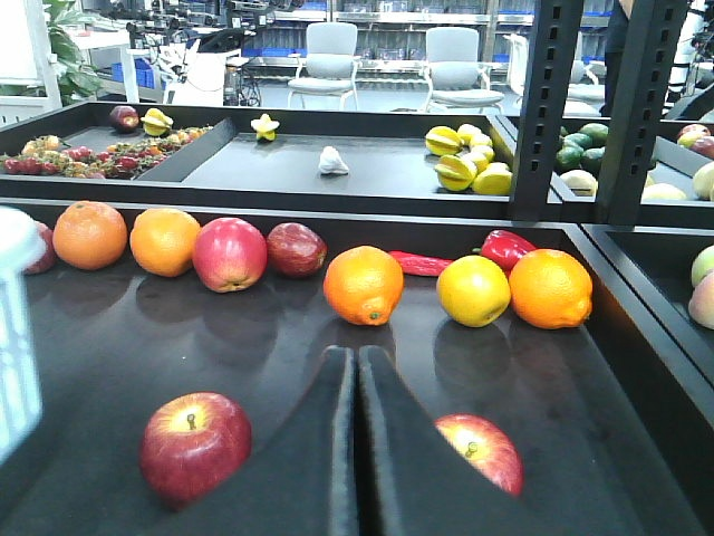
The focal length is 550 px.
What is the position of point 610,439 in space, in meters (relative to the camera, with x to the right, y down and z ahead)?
(0.229, 0.168, 0.491)

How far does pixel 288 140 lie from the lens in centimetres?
139.0

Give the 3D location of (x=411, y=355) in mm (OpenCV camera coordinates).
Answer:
(62, 112, 583)

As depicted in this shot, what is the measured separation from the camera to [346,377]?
10.0 centimetres

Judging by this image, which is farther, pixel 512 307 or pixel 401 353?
pixel 512 307

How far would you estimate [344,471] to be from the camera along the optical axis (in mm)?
70

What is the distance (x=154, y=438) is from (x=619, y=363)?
451 millimetres

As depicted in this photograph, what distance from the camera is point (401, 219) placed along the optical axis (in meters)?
0.80

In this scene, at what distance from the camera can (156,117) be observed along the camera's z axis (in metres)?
1.42

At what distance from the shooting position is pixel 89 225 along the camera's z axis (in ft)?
2.36

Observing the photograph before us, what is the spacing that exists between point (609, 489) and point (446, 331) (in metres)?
0.24

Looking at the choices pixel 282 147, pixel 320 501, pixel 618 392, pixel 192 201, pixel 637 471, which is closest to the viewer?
pixel 320 501

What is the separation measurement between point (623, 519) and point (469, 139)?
1142mm

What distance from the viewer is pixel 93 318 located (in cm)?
64.9

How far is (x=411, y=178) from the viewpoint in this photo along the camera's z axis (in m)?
1.16

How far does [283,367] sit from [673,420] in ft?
1.16

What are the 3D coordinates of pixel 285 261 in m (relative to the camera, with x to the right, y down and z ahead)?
(-0.087, 0.015, 0.711)

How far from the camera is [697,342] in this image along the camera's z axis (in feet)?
1.69

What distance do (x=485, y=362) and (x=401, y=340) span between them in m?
0.09

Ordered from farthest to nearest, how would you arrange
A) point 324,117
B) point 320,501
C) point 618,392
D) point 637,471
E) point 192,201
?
1. point 324,117
2. point 192,201
3. point 618,392
4. point 637,471
5. point 320,501

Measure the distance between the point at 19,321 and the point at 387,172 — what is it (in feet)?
2.77

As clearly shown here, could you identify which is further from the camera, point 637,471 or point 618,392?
point 618,392
